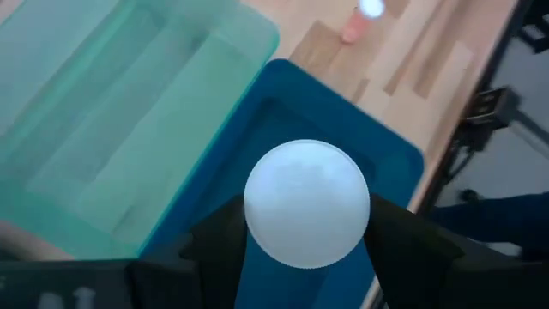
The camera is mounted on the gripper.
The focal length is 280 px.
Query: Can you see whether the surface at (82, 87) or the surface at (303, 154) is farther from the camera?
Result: The surface at (82, 87).
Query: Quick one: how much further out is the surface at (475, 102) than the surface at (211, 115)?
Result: 2.1 in.
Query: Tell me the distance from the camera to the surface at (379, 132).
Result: 11.5 in.
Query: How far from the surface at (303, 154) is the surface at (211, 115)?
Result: 8.9 in.
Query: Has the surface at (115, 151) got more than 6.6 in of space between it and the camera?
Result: Yes.
